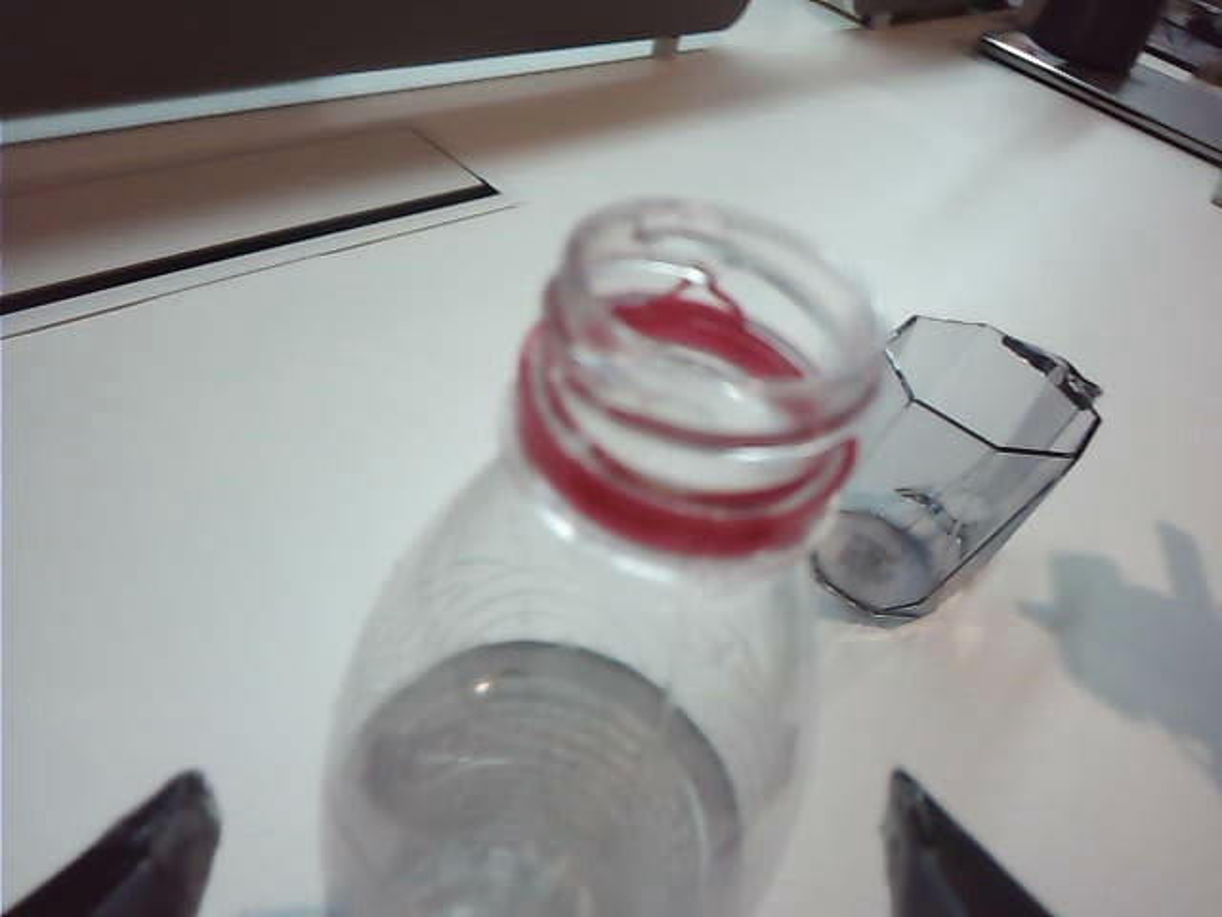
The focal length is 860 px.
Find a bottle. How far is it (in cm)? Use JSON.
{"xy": [569, 734], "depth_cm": 28.3}
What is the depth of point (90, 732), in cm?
25.4
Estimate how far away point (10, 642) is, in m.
0.268
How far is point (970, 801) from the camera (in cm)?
30.4
